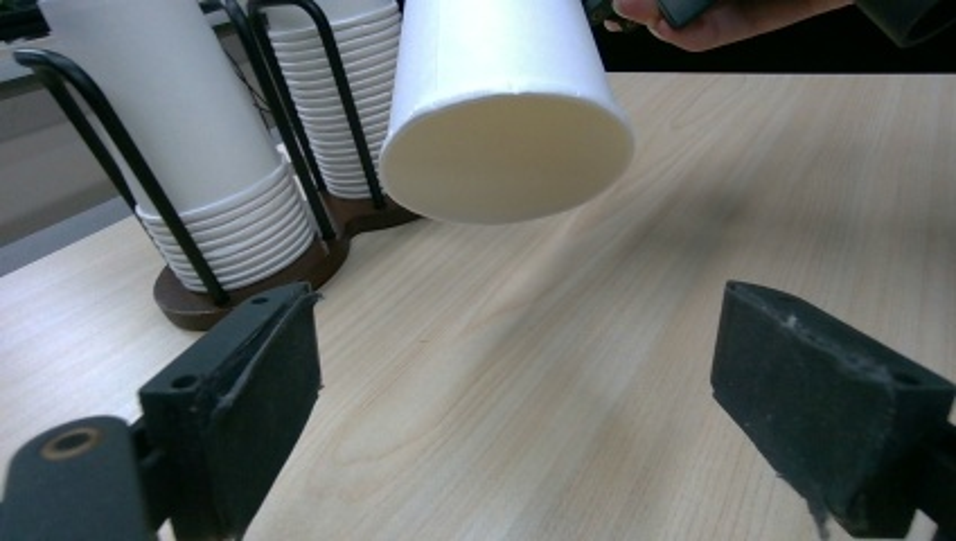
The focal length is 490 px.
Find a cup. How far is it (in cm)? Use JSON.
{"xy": [508, 143], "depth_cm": 14.1}
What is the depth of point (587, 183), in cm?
16.2
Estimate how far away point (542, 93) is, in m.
0.125
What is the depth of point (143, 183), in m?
0.196
